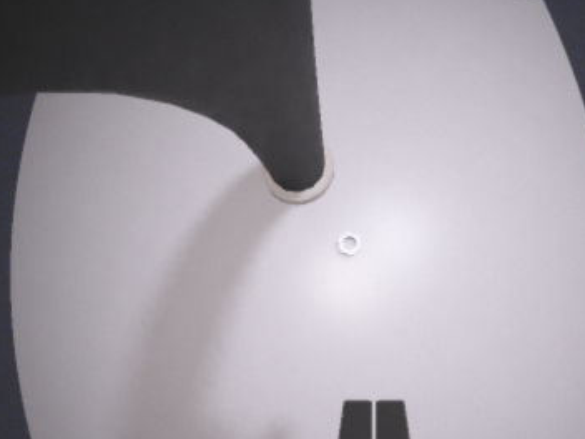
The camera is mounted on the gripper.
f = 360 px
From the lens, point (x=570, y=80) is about seventeen inches away.
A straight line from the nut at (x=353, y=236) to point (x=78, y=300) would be sixteen inches long.
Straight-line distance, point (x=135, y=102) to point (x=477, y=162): twenty-one inches.
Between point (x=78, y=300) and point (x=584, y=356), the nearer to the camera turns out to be point (x=584, y=356).
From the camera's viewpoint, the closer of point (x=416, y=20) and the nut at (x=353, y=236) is the nut at (x=353, y=236).
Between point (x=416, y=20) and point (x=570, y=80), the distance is eleven inches.
